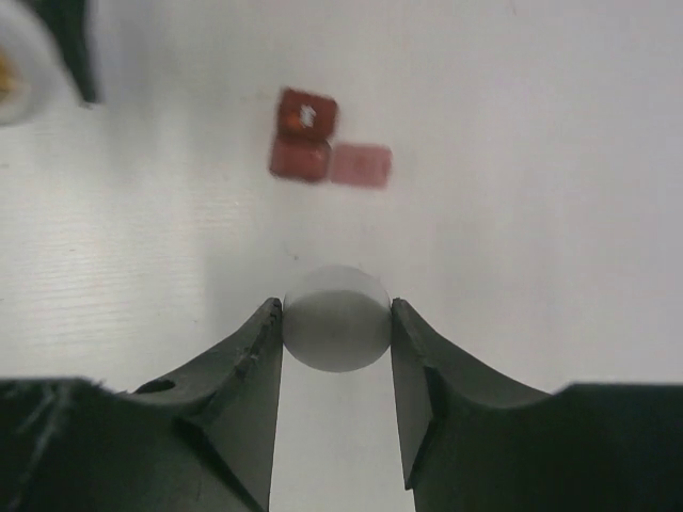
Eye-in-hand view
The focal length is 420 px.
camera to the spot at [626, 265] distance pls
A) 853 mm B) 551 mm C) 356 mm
C
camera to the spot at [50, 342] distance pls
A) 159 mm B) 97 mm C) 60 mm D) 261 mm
D
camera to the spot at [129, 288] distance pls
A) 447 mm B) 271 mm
B
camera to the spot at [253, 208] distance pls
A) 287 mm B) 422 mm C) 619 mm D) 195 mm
A
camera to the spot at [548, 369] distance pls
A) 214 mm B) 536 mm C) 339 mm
C
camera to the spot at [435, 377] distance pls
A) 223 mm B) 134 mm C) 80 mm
C
